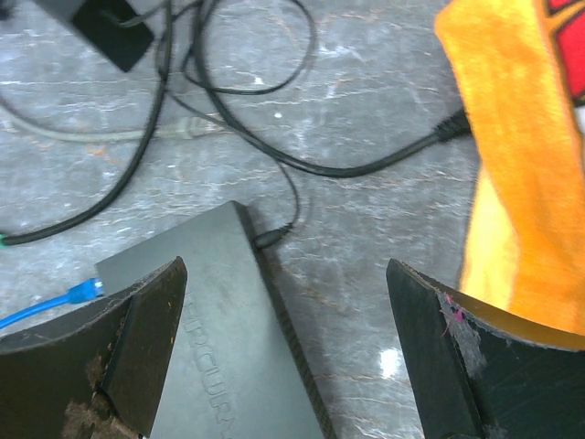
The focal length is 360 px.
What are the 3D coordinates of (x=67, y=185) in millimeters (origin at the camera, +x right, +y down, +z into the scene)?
(-167, -26, 264)

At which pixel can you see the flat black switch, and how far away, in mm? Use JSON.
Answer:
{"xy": [229, 339], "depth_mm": 203}

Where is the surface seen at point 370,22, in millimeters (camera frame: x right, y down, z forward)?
(53, -131, 235)

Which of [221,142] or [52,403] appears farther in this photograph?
[221,142]

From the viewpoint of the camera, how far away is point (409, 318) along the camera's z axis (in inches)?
4.88

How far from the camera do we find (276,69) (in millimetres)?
243

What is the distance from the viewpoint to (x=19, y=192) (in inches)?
10.70

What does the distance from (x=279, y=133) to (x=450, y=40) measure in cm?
11.1

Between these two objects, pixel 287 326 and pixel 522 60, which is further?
pixel 287 326

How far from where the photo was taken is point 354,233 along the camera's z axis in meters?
0.220

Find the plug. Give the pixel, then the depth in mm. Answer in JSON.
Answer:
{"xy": [85, 291], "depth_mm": 232}

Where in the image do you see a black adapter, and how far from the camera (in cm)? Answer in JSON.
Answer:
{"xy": [111, 27], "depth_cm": 23.0}

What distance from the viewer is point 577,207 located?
143mm

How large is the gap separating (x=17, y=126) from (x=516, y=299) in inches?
14.43

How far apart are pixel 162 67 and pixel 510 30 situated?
21.7cm

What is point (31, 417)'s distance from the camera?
0.063m

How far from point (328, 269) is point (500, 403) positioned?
0.497 feet

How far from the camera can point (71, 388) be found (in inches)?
2.83

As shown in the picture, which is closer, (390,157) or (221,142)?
(390,157)

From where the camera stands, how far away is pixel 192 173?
0.807ft
